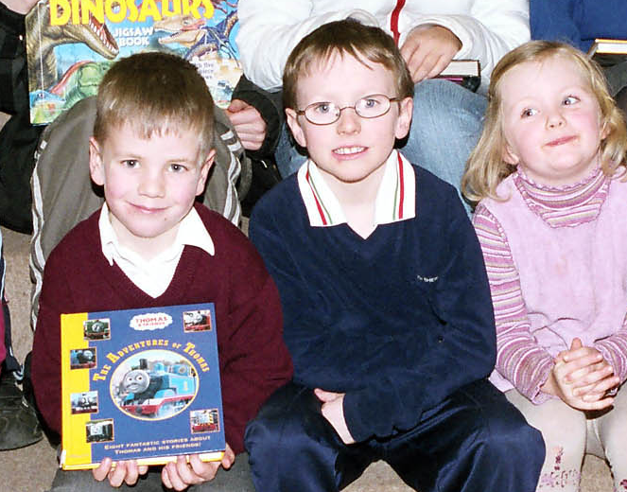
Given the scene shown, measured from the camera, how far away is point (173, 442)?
2043 millimetres

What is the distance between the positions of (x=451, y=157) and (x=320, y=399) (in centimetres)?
63

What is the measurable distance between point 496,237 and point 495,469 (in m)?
0.45

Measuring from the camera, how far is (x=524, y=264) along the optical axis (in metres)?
2.30

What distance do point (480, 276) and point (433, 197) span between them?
17 centimetres

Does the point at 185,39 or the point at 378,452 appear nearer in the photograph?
the point at 378,452

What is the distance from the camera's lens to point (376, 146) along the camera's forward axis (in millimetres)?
2215

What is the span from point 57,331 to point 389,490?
2.18 feet

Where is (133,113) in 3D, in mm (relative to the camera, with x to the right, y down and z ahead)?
(-303, -224, 2113)

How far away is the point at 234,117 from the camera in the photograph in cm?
261

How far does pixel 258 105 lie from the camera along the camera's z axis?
264cm

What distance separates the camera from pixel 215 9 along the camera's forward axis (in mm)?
2679

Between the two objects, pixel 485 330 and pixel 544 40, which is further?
pixel 544 40

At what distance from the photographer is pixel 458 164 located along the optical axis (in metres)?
2.53

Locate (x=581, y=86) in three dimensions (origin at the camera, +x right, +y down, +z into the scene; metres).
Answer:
(0.49, -0.29, 2.29)

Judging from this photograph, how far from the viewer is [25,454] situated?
8.15 feet

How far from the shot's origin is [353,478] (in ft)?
7.42

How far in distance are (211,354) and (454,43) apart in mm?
936

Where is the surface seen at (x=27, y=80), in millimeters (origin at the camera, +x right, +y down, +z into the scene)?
(-609, -352, 2676)

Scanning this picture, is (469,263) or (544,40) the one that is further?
(544,40)

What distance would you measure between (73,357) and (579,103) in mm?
1009
